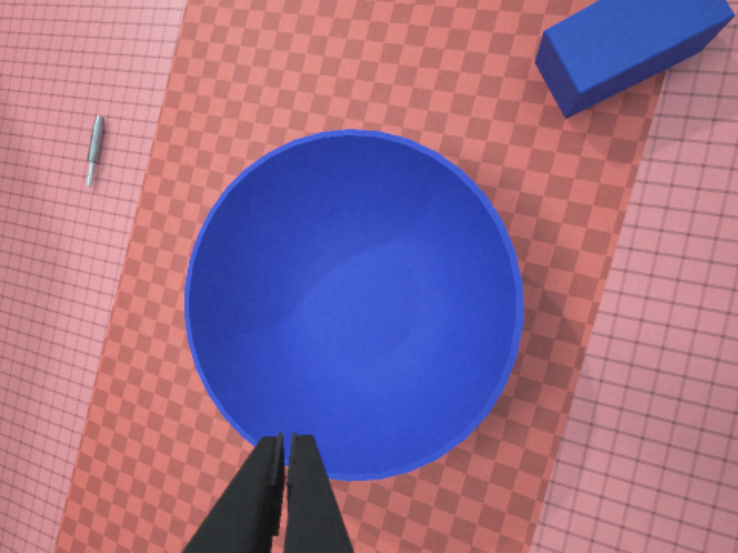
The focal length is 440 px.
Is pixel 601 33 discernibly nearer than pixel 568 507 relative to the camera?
Yes

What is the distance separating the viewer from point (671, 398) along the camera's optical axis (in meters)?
0.23

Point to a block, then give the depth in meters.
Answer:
(623,46), 0.212 meters

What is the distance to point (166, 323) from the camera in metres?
0.29

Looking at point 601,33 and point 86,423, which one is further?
point 86,423

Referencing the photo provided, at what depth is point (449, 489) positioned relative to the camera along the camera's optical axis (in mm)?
251

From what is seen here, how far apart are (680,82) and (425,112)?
125 millimetres

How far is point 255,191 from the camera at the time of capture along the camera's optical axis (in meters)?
0.24

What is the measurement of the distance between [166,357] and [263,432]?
0.359ft

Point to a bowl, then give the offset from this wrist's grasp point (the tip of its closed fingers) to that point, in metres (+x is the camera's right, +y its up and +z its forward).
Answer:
(354, 301), offset (0.010, 0.027, 0.159)

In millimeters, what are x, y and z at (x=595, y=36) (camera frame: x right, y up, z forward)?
(104, 111, 215)

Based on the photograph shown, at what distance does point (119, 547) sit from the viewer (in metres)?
0.29

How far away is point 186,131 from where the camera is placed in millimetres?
295

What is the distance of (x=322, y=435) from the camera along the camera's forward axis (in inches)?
9.19

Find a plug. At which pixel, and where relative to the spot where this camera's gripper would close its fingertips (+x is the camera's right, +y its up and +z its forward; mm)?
[96,148], offset (-177, 134, 200)

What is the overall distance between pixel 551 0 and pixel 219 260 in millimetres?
230

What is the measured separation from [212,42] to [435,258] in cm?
21.1

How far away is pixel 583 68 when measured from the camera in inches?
8.47

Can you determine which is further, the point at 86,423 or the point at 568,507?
the point at 86,423

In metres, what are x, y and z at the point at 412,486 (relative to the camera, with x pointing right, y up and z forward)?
(0.024, -0.119, 0.255)
